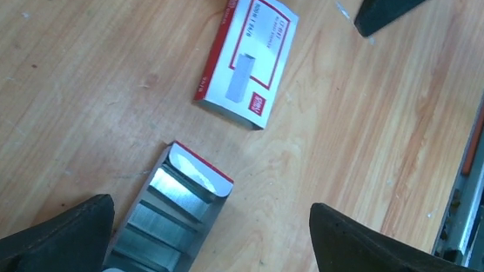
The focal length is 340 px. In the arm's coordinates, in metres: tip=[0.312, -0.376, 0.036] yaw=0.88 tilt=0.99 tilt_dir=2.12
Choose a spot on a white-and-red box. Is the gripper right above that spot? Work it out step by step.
White-and-red box: at (249, 54)
Going straight down, the gripper lands at: (194, 203)
Offset right in the image ≈ 0.026 m
Offset up in the image ≈ 0.076 m
Image right, in the arm's axes = (cos(yaw), sin(yaw)) = (cos(0.88), sin(0.88)) = (0.637, 0.771)
Image up, in the arm's axes = (-sin(yaw), cos(yaw)) = (-0.771, 0.637)
Move = offset right × image right + offset up × image up = 0.026 × (0.637, 0.771) + 0.076 × (-0.771, 0.637) = (-0.042, 0.068) m
Goal = tip + move = (0.312, -0.376) + (-0.042, 0.068) = (0.270, -0.308) m
Distance to move = √((-0.042)² + 0.068²) = 0.080 m
Lined up (within 0.02 m)? 0.080 ≥ 0.02, so no
